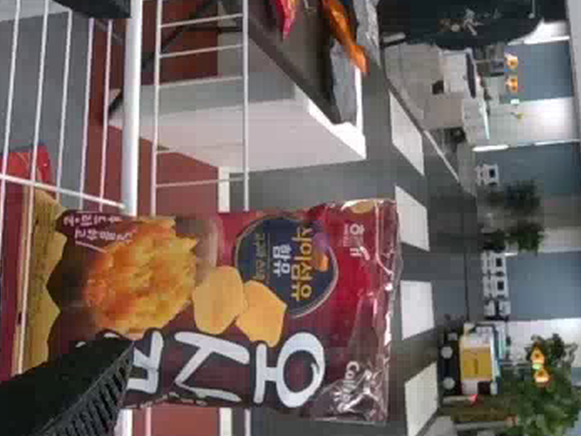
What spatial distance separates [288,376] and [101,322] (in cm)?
11.8

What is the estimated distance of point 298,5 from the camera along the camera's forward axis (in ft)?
4.785

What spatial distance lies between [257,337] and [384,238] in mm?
113

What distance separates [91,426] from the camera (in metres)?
0.157

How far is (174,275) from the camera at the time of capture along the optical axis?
41.9cm

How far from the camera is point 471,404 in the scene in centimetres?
662.7

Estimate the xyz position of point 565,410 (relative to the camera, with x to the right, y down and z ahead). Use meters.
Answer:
(2.762, 1.948, 6.437)

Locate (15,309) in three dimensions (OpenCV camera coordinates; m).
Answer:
(-0.161, 0.054, 0.424)

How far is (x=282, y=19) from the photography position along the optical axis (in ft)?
4.311

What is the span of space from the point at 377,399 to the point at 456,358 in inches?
260.93

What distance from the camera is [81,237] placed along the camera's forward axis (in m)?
0.420

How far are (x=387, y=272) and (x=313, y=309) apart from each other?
64 mm

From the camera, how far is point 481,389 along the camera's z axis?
6.648m

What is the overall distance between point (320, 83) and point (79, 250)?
52.64 inches

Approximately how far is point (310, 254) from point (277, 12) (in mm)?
966

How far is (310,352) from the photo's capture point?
43.7cm

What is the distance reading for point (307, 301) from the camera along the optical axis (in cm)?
43.7

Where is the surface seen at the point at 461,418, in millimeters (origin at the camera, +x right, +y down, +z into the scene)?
(1722, 2019, 6586)
